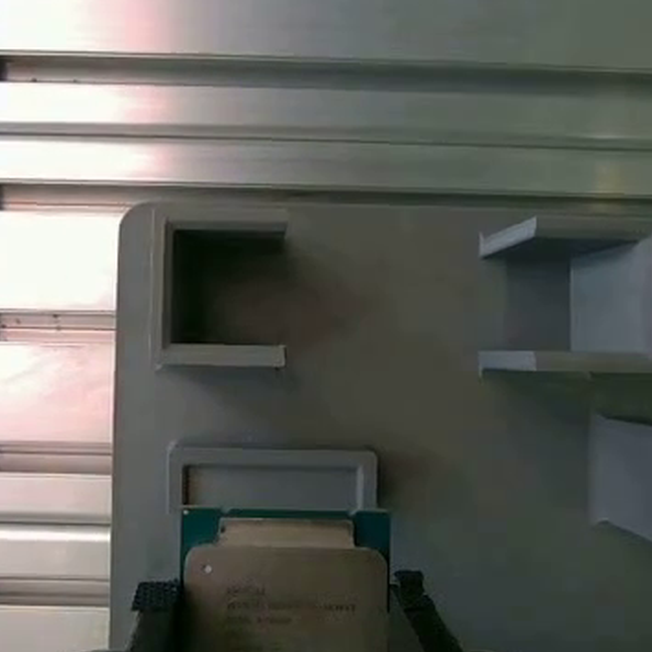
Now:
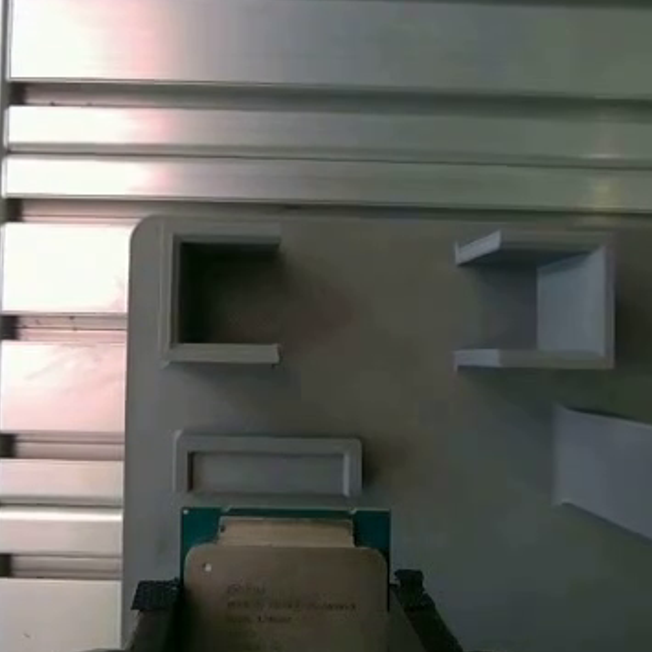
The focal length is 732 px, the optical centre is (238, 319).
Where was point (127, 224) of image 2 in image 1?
[116, 212]
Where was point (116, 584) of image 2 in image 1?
[103, 610]
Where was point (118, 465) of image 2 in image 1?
[106, 479]
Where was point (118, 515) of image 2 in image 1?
[106, 534]
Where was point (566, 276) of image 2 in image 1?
[605, 269]
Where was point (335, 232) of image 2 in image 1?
[346, 220]
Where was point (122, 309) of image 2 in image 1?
[110, 306]
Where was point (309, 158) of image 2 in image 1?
[317, 140]
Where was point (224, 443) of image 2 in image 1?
[224, 456]
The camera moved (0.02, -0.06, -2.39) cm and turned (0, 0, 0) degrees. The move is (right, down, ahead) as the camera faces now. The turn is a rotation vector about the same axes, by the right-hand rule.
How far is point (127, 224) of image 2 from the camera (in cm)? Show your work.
Match in image 1: (116, 212)
Lens distortion: small
Corrected for the turn = (116, 212) rotated by (0, 0, 0) degrees = (116, 212)
Shift in y = 212 − 224 = -12 px
Pixels from centre = 212 − 319 = -107 px
Depth = (focal length × move down − pixels from centre × move ahead) / shift = (732 × (-0.06) − (-107) × (-2.39)) / (-12) = (-43.92 − 255.73) / (-12) = -299.65 / (-12) = 25.0 cm
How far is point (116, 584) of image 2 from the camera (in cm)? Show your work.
Match in image 1: (103, 610)
Lens distortion: small
Corrected for the turn = (103, 610) rotated by (0, 0, 0) degrees = (103, 610)
Shift in y = 610 − 584 = 26 px
Pixels from centre = 610 − 319 = 291 px
Depth = (focal length × move down − pixels from centre × move ahead) / shift = (732 × (-0.06) − 291 × (-2.39)) / 26 = (-43.92 − (-695.49)) / 26 = 651.57 / 26 = 25.1 cm
